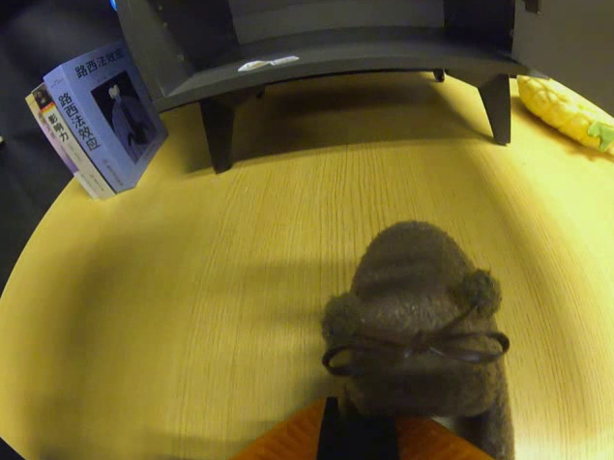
<question>need distance the yellow pineapple toy near (573, 113) to the desk near (165, 299)
[inches]</question>
<answer>Roughly 20.2 in.</answer>
<question>Looking at this photo, would you say point (335, 244) is nearer to the camera than point (250, 335)? Answer yes or no.</question>
<answer>No.</answer>
<question>Give the depth of the yellow pineapple toy near (573, 113) relative to the camera. [inches]</question>
<answer>Roughly 10.4 in.</answer>
<question>For this image, determine the depth of point (527, 301). [inches]</question>
<answer>Roughly 7.6 in.</answer>
<question>which is nearer, the desk near (165, 299) or point (202, 391)</question>
<answer>Point (202, 391).</answer>
